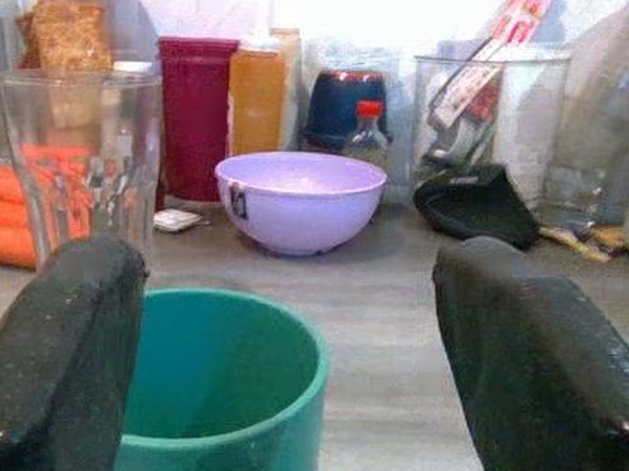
Quick one: how much further out is the spot at pixel (404, 240) than the spot at pixel (312, 437), in centimeters? Tell me briefly. -> Roughly 37.5 cm farther from the camera.
Please tell me the depth of the spot at pixel (181, 230) as seen from the camera. I need it in centimeters. Tell me briefly. -> Somewhere near 52.9 cm.
Pick the farther one: the spot at pixel (391, 398) or the spot at pixel (403, 93). Tell me briefly. -> My answer is the spot at pixel (403, 93).
